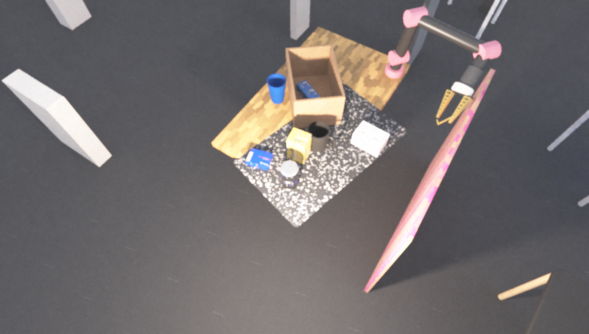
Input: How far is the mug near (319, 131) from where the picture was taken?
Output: Somewhere near 1.47 meters.
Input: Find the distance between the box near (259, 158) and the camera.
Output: About 1.41 meters from the camera.
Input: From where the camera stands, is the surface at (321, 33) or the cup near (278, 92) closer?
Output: The cup near (278, 92) is nearer.
